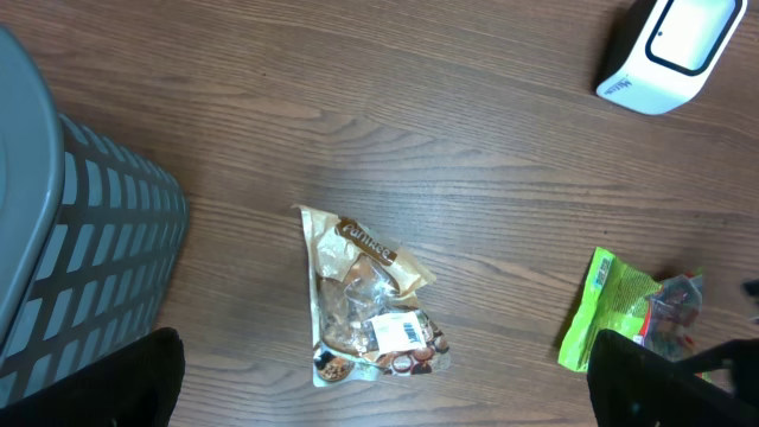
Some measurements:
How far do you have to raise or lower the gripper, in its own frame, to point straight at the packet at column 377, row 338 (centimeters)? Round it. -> down by 21 cm
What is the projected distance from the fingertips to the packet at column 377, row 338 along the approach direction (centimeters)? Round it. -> around 23 cm
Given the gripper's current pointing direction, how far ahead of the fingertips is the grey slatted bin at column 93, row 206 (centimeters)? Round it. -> around 12 cm
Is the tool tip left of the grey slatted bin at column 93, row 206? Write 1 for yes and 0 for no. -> 0
